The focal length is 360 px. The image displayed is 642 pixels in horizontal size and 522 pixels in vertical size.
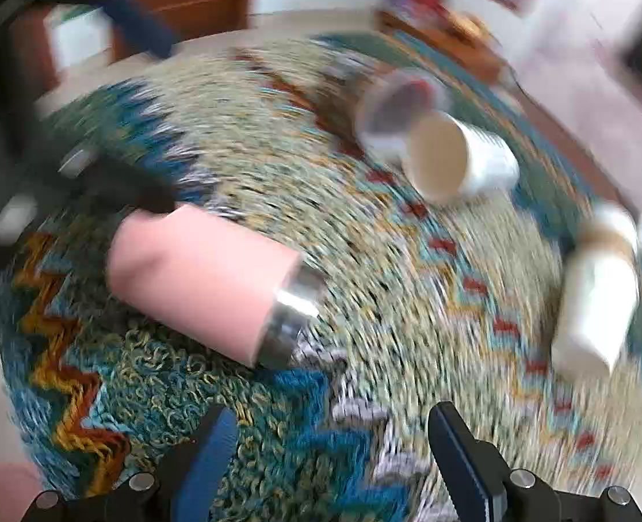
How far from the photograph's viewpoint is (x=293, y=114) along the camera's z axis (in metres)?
0.319

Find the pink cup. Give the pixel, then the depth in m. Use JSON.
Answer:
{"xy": [207, 284], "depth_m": 0.151}

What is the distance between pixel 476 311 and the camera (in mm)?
234

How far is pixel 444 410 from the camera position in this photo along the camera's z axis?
9.9cm

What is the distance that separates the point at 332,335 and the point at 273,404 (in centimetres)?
5.4

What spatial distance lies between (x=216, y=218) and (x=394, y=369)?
132 millimetres

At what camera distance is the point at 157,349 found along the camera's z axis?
7.21 inches

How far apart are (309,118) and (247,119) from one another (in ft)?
0.187

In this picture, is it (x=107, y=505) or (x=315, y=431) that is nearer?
(x=107, y=505)

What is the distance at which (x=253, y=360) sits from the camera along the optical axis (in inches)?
6.16

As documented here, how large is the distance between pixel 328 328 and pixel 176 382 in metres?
0.094

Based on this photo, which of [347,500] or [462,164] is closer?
[347,500]

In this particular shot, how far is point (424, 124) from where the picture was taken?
256 mm

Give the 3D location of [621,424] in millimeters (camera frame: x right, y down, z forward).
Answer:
(265, 131, 203)

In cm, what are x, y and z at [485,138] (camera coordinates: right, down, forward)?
(13.0, -10.4, 25.5)

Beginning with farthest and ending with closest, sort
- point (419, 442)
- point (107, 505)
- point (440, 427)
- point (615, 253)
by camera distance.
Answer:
point (615, 253)
point (419, 442)
point (440, 427)
point (107, 505)

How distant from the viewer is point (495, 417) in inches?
7.62

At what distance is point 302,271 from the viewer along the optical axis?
16.4 cm
